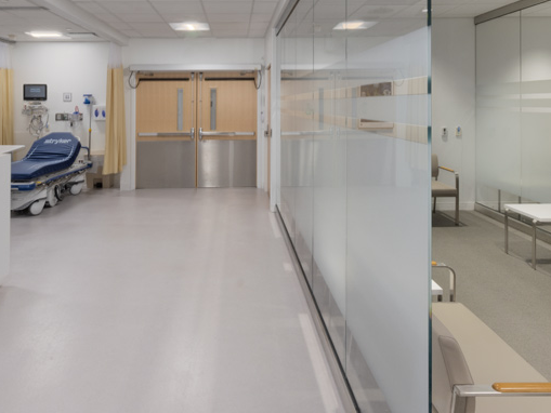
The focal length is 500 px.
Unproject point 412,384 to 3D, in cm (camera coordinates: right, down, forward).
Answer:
(46, 58, 180)

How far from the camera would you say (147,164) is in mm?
9401

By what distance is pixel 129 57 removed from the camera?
28.1 ft

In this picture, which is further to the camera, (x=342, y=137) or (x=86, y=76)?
(x=86, y=76)

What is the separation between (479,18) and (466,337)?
5.98 m

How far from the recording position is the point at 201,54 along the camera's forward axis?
28.0 ft

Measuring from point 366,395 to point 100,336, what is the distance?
1845 mm

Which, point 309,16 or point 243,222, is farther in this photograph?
point 243,222

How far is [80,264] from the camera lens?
4.89 meters

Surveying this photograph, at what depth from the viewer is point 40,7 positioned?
17.8ft

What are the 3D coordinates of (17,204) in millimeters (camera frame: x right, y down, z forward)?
(-3499, -75, 6800)

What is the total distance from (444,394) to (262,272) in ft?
9.85

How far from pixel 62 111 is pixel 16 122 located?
839 millimetres

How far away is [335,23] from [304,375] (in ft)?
6.64

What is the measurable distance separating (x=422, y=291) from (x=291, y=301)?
8.28 feet

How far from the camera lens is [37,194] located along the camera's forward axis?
7.08 metres

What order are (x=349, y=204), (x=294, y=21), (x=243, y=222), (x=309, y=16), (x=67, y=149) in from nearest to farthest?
1. (x=349, y=204)
2. (x=309, y=16)
3. (x=294, y=21)
4. (x=243, y=222)
5. (x=67, y=149)

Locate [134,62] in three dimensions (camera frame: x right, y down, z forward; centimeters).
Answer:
(-251, -261, 852)

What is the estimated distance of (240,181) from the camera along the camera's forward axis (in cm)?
957

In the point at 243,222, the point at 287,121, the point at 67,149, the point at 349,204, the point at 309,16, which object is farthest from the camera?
the point at 67,149

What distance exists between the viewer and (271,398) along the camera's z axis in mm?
2779

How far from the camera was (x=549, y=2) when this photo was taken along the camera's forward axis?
535 centimetres

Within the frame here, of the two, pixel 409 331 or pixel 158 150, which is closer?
pixel 409 331
